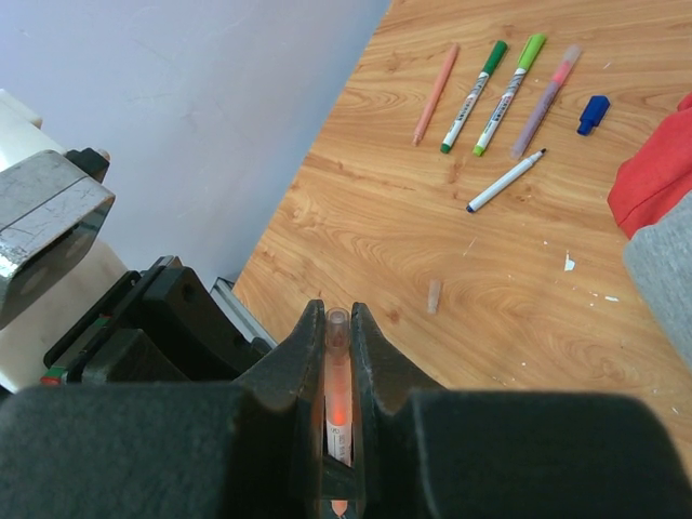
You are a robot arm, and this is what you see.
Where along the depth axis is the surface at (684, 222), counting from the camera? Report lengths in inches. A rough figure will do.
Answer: The depth of the surface at (684, 222) is 10 in.
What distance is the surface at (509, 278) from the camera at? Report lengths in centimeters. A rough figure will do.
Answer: In this image, the depth of the surface at (509, 278) is roughly 36 cm.
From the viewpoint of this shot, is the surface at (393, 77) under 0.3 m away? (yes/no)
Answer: No.
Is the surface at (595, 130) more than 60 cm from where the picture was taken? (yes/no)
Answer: No.
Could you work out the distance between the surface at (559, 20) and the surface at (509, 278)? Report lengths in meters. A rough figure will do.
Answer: distance from the surface at (559, 20) to the surface at (509, 278) is roughly 0.29 m
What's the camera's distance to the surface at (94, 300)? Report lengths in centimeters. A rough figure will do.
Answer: The surface at (94, 300) sits 16 cm from the camera.
